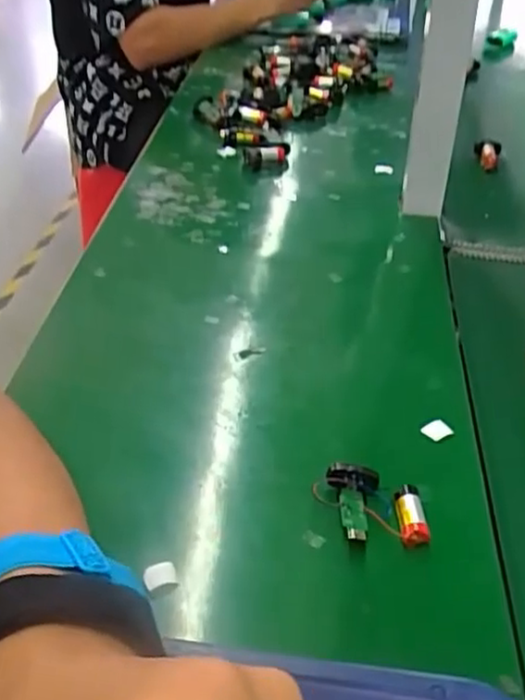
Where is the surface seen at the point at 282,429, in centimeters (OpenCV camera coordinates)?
(1.4, 5.6, 49.1)

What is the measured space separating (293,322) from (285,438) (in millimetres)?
138

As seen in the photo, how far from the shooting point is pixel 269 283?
0.63 metres

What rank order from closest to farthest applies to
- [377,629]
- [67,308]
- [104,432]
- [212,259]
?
[377,629], [104,432], [67,308], [212,259]

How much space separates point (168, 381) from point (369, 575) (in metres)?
0.20

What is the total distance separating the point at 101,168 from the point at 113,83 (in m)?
0.18

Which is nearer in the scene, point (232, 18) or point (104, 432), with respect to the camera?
point (104, 432)

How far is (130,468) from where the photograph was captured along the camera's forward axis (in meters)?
0.45

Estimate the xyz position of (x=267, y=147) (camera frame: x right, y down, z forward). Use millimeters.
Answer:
(5, -238, 803)

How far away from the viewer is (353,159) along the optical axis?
0.82m

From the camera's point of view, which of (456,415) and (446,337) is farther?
(446,337)

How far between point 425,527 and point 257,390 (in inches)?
6.41

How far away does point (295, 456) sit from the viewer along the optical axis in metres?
0.47

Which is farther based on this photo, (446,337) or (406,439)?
(446,337)

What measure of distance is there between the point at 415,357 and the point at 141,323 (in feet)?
0.76

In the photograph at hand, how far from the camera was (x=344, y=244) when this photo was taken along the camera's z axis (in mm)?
687

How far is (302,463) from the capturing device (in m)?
0.46

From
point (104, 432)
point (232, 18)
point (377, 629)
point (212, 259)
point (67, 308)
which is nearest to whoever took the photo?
point (377, 629)

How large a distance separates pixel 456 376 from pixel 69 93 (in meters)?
1.05

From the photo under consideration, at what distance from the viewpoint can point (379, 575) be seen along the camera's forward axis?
0.40 meters

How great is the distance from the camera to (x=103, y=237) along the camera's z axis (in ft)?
2.18

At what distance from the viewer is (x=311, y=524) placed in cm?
42.4

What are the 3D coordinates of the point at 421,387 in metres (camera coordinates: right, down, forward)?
(0.124, 0.029, 0.538)
